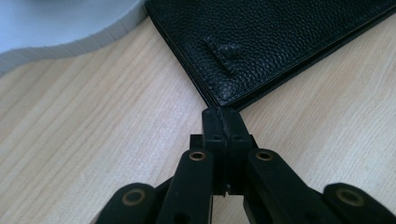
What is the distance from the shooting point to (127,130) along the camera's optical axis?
13.2 centimetres

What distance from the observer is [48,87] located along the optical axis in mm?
138

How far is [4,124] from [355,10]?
24.4 cm

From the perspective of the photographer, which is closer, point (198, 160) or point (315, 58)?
point (198, 160)

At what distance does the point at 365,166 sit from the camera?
12.7 cm

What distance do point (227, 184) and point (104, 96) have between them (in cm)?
10.1

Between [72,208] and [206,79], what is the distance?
11.4 cm

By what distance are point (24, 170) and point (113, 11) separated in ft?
0.386

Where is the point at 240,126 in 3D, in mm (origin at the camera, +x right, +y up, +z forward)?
(18, -6, 85)

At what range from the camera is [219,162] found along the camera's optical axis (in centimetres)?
8.0

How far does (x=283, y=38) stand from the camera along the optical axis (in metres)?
0.128

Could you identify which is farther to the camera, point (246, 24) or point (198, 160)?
point (246, 24)

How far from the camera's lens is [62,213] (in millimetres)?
123

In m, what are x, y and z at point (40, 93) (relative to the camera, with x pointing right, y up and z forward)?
(-0.108, 0.013, 0.137)

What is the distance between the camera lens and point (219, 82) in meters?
0.113

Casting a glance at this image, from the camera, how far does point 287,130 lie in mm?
132
